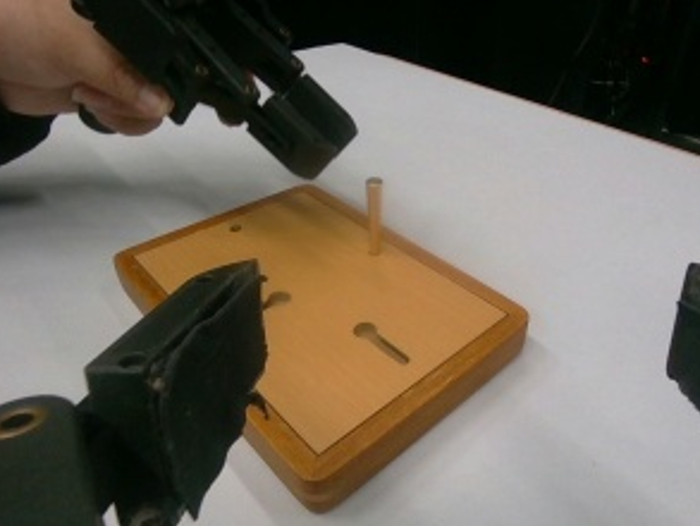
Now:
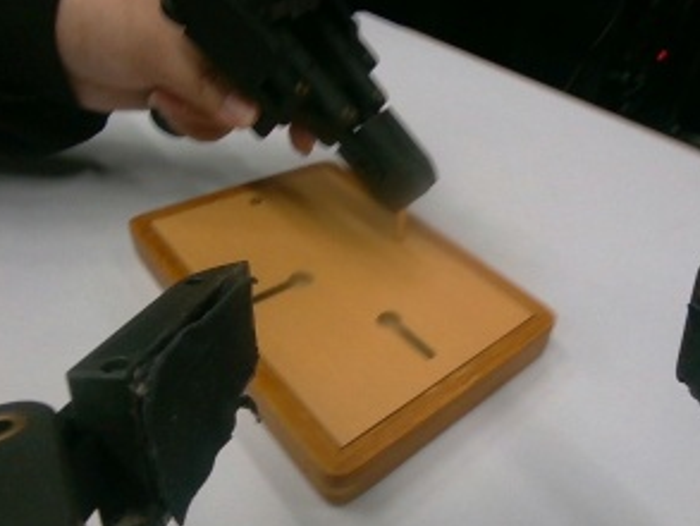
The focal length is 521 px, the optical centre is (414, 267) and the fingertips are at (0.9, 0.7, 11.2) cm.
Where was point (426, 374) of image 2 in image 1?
[402, 378]
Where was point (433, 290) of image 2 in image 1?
[408, 298]
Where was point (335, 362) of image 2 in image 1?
[312, 373]
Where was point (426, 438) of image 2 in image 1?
[406, 441]
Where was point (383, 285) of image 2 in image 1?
[359, 298]
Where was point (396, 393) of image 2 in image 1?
[372, 398]
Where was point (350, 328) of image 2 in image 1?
[326, 341]
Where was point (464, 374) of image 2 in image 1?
[440, 375]
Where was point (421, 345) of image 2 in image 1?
[397, 351]
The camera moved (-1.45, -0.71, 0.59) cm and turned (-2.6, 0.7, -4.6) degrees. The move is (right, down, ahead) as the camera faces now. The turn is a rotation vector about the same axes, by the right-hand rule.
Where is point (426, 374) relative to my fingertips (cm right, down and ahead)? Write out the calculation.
In image 1: (402, 378)
Lens distortion: small
With the camera's turn undone = (402, 378) rotated by (2.6, -0.7, 4.6) degrees = (388, 352)
Disparity in x = 388 - 426 = -38 px
Pixels from centre = 388 - 414 = -26 px
Depth = (focal length · move right - pixels from centre · move ahead) / disparity = (521 · (-1.45) - (-26) · 0.59) / (-38) = (-755.45 - (-15.34)) / (-38) = -740.11 / (-38) = 19.5 cm
Right of the camera = (x - centre x) · depth / focal length = (426 - 414) · 19.5 / 521 = 0.4 cm
Down from the camera = (y - centre y) · depth / focal length = (374 - 267) · 19.5 / 521 = 4.0 cm
From the fingertips = (right, down, depth) - fingertips = (0.4, 4.0, 19.5) - (0.9, 0.7, 11.2) = (-0.5, 3.3, 8.3) cm
Between the fingers? no
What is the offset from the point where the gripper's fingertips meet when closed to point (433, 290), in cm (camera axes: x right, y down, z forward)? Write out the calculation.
In image 1: (408, 298)
Lens distortion: small
With the camera's turn undone = (408, 298) rotated by (2.6, -0.7, 4.6) degrees = (400, 274)
Disparity in x = 400 - 433 = -33 px
Pixels from centre = 400 - 414 = -14 px
Depth = (focal length · move right - pixels from centre · move ahead) / disparity = (521 · (-1.45) - (-14) · 0.59) / (-33) = (-755.45 - (-8.26)) / (-33) = -747.19 / (-33) = 22.6 cm
Right of the camera = (x - centre x) · depth / focal length = (433 - 414) · 22.6 / 521 = 0.8 cm
Down from the camera = (y - centre y) · depth / focal length = (290 - 267) · 22.6 / 521 = 1.0 cm
From the fingertips = (right, down, depth) - fingertips = (0.8, 1.0, 22.6) - (0.9, 0.7, 11.2) = (-0.1, 0.3, 11.4) cm
Between the fingers? no
